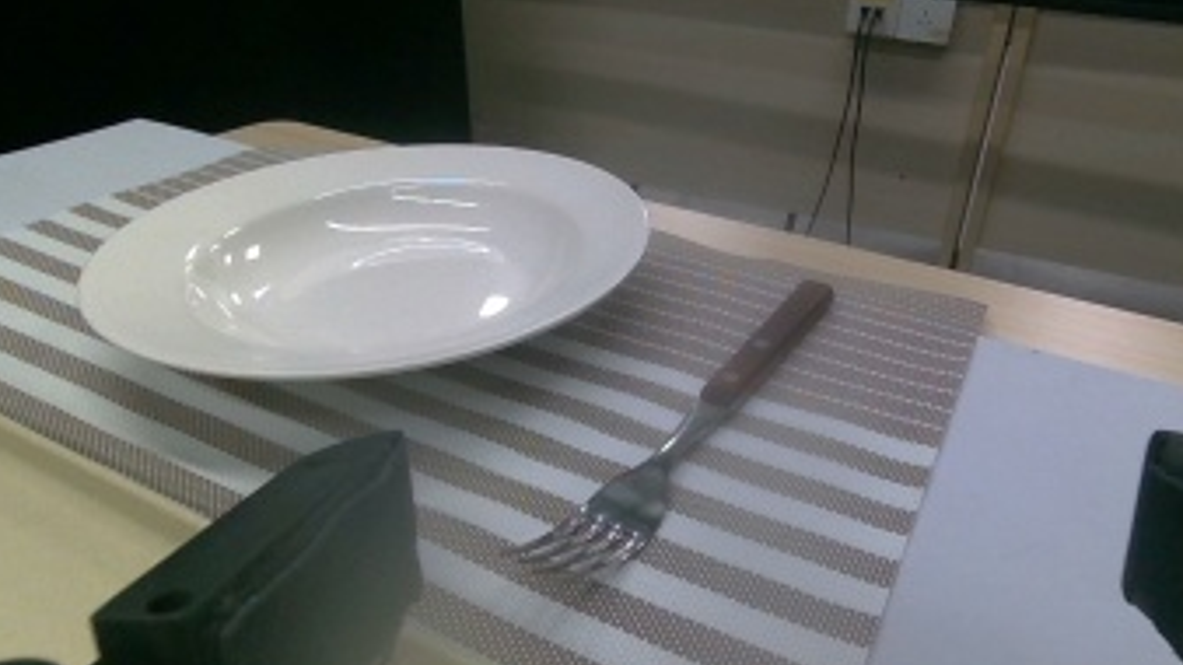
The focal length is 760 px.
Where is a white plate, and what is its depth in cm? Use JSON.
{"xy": [372, 260], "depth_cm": 34.9}
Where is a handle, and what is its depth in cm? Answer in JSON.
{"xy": [778, 334], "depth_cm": 30.1}
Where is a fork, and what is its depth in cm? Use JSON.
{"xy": [603, 533], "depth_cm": 22.4}
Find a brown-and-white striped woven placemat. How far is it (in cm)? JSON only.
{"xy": [712, 645], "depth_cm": 19.4}
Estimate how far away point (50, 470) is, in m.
0.227
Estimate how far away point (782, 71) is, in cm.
135.3
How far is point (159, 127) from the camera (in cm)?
50.7
